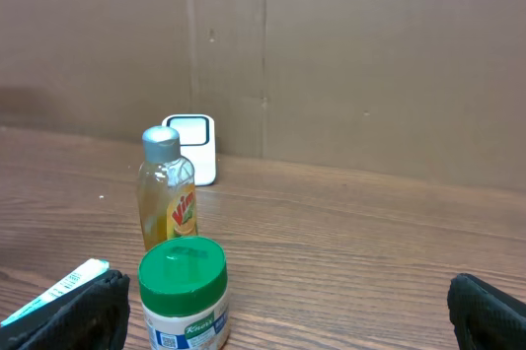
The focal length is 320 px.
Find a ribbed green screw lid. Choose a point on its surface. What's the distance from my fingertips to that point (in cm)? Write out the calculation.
Where the fingertips would meet: at (295, 288), depth ≈ 9.5 cm
Ribbed green screw lid: at (184, 264), depth ≈ 24.7 cm
Ahead = object depth - fingertip depth = 24.7 - 9.5 = 15.2 cm
Right of the fingertips ≈ -8.7 cm
Down from the fingertips ≈ 3.8 cm
Distance = √(ahead² + right² + down²) = √(15.2² + (-8.7)² + 3.8²) = 17.9 cm
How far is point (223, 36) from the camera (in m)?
0.580
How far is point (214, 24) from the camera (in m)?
0.574
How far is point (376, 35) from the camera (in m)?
0.532
